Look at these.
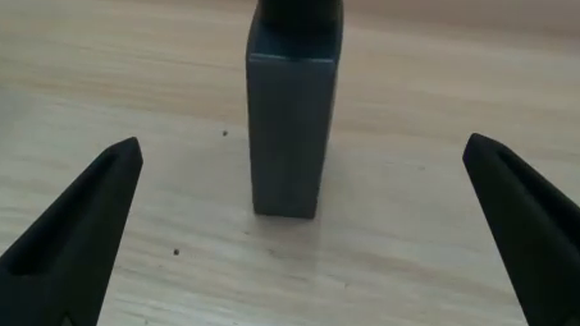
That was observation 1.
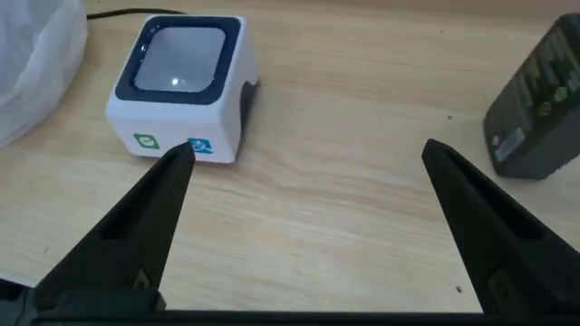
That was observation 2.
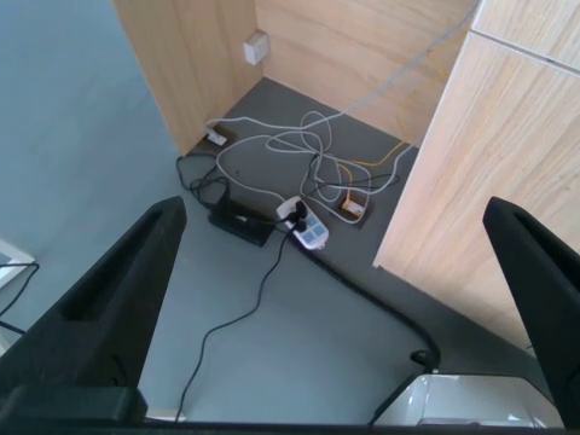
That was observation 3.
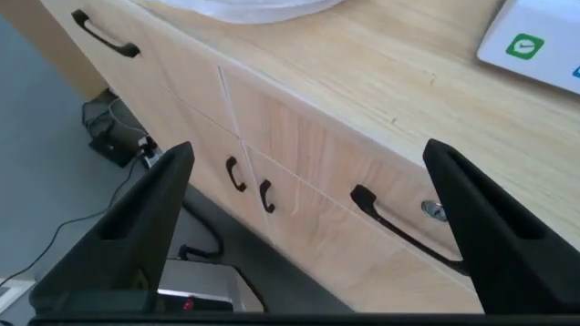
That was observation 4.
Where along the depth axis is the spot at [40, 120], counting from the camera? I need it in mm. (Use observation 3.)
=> 1490mm.
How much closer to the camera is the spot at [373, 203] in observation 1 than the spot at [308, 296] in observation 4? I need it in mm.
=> 844mm.
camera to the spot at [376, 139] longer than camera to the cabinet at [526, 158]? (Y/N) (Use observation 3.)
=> Y.
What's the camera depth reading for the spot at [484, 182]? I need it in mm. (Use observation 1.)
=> 113mm.
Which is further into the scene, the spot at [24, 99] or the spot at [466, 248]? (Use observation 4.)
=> The spot at [24, 99].
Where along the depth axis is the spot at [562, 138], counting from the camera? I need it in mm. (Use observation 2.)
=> 207mm.
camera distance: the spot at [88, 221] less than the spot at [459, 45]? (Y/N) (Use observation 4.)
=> N.
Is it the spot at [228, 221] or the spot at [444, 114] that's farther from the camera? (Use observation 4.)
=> The spot at [228, 221].
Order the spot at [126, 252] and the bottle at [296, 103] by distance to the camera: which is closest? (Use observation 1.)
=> The bottle at [296, 103].
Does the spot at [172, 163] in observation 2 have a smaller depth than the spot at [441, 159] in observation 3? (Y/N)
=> Y.
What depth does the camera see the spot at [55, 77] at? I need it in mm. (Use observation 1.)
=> 295mm.
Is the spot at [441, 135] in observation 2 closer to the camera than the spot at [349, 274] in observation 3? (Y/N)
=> Y.
